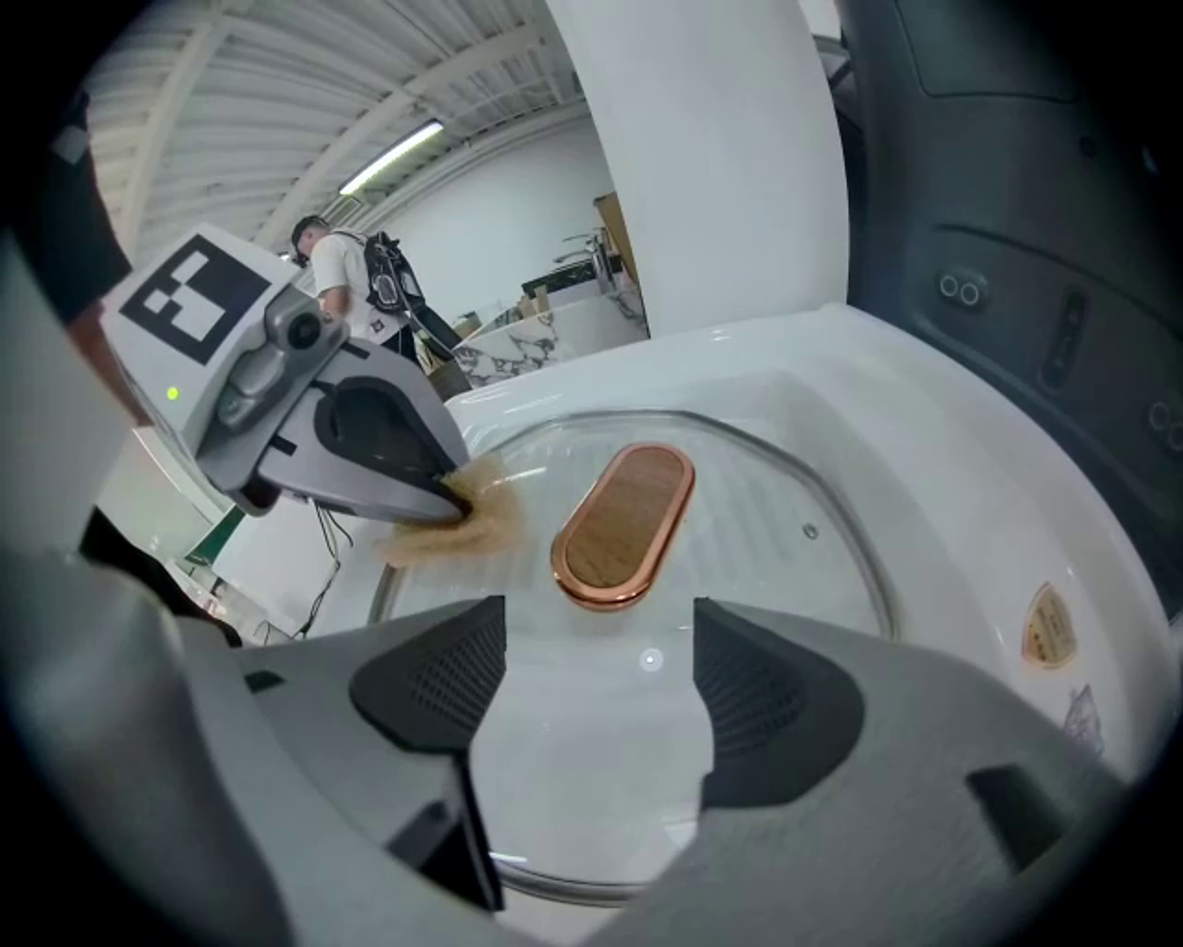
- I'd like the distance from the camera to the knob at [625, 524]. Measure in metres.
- 0.10 metres
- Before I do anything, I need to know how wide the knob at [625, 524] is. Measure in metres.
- 0.04 metres
